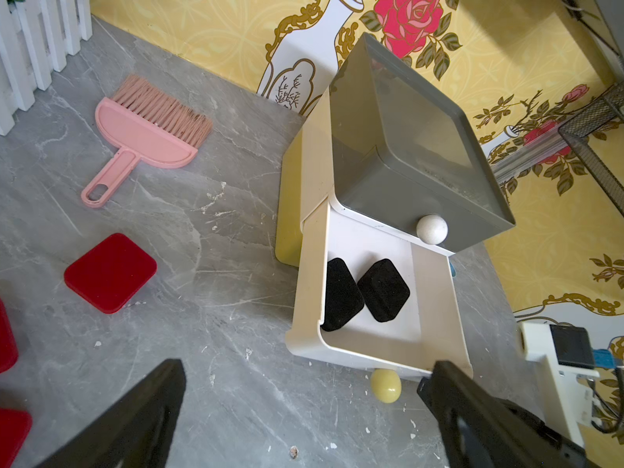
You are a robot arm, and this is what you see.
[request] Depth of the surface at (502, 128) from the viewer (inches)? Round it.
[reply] ~27 in
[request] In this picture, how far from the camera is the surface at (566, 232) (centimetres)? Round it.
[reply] ~68 cm
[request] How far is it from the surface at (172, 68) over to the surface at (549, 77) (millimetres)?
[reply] ~765 mm
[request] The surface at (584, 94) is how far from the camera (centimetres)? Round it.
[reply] ~63 cm
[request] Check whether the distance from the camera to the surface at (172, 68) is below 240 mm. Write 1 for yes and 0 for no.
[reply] 0
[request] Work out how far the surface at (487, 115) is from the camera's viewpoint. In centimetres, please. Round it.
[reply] ~65 cm
